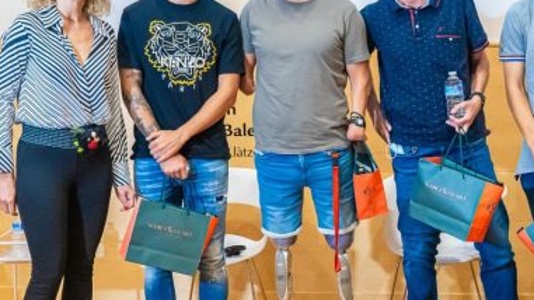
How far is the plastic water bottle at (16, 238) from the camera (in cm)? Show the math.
Opposite edges: (16, 216), (5, 260)
True size ≈ 18.9 cm
Size in the image = √((16 − 5)² + (260 − 216)²) = 45 px
Focal length ≈ 890 px
Depth = focal length × true size ÷ size in the image = 890 × 18.9 ÷ 45 = 373.8 cm
